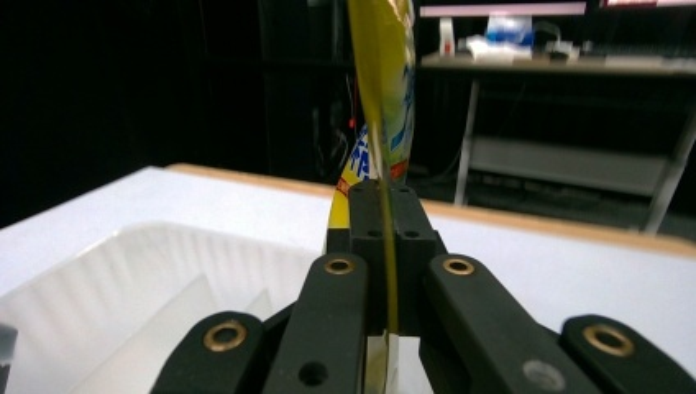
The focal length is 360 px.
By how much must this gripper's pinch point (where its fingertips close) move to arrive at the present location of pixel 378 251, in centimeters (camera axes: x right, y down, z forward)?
(-0.2, 0.6, -3.3)

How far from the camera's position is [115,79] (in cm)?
114.1

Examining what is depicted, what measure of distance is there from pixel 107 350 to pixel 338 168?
1792 mm

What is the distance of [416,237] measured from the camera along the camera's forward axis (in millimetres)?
81

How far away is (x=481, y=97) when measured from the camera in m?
1.578

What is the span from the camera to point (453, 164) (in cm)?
176.2

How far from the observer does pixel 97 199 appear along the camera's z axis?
1.635ft

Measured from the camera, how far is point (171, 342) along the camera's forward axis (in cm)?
22.3

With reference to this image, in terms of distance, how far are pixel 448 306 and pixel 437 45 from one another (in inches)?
48.37

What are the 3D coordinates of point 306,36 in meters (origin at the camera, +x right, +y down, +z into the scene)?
(-0.175, -0.679, 1.512)

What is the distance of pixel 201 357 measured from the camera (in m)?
0.052

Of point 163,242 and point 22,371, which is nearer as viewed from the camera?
point 22,371

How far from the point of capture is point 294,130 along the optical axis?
1.551 m

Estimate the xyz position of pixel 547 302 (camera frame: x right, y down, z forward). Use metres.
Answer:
(0.174, 0.092, 0.308)

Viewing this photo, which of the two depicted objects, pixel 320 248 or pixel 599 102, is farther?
pixel 599 102

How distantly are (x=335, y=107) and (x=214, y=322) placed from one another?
6.322 ft

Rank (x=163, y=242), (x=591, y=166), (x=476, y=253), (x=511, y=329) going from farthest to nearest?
(x=591, y=166) > (x=476, y=253) > (x=163, y=242) > (x=511, y=329)

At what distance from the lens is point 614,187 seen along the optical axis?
1440 millimetres

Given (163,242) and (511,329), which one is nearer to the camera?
(511,329)

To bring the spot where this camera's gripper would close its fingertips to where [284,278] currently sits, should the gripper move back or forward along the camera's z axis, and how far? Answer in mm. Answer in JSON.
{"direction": "forward", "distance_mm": 136}

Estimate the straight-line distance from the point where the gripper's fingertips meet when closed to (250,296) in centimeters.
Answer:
18.2

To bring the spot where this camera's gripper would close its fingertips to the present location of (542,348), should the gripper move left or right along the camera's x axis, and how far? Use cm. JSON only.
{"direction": "right", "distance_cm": 1.9}

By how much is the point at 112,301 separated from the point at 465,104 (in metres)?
1.641

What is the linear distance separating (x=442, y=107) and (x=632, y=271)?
56.44 inches

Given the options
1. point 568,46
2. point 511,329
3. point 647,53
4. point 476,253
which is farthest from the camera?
point 568,46

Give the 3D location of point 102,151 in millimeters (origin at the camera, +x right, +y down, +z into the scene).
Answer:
(-785, -144, 1137)

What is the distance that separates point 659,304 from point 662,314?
0.037ft
